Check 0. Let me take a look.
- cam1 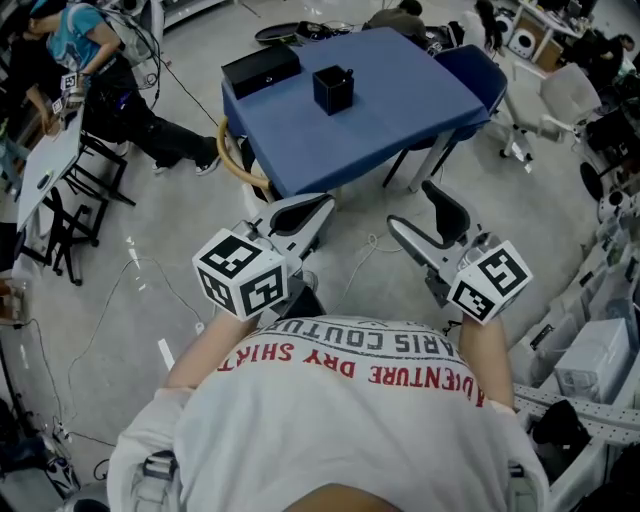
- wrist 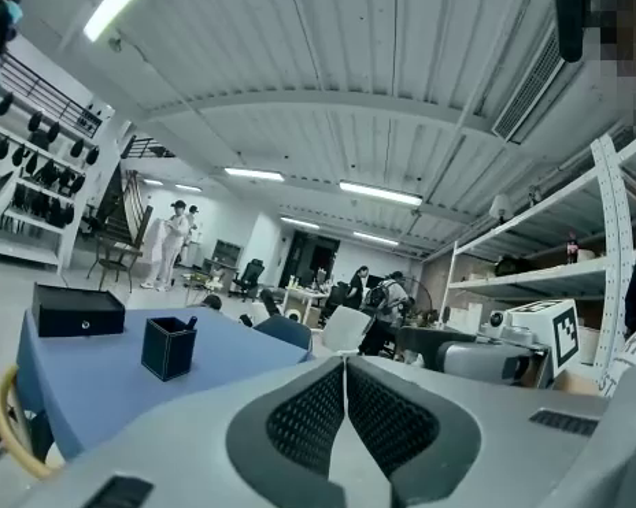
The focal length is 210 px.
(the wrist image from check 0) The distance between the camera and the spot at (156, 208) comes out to 534 centimetres.
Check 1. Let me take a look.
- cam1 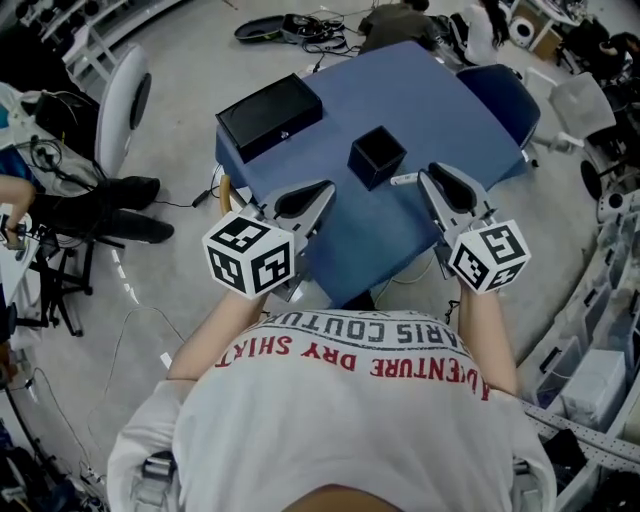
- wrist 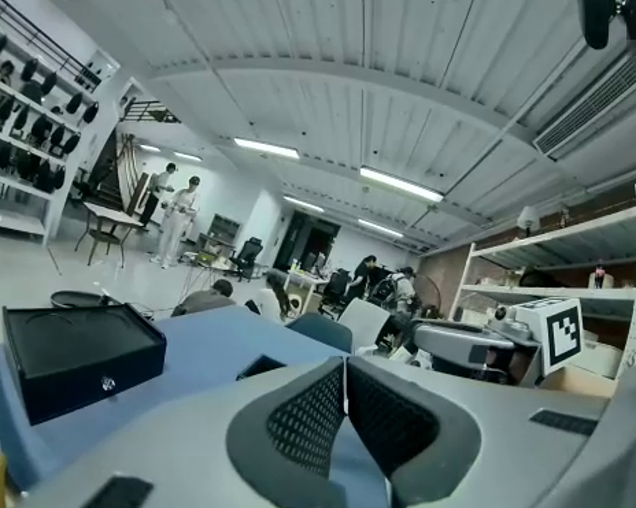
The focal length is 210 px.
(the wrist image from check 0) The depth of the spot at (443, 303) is 209 centimetres.
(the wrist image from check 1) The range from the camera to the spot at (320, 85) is 195 centimetres.
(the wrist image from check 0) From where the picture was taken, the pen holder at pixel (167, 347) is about 39 centimetres away.
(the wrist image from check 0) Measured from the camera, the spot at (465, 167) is 210 centimetres away.
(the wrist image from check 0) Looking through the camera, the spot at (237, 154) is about 353 centimetres away.
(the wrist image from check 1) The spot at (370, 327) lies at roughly 176 centimetres from the camera.
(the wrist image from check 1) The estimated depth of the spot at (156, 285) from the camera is 252 centimetres.
